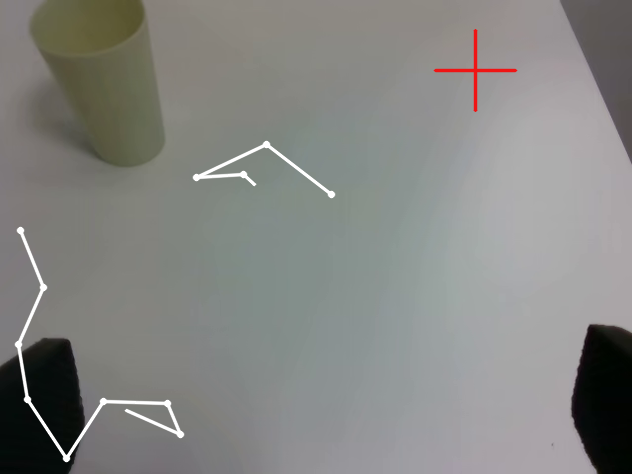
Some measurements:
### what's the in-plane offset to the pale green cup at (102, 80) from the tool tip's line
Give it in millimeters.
You point straight at the pale green cup at (102, 80) after moving 128 mm to the left and 18 mm up.

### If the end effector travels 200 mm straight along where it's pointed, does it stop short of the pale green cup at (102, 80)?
Yes

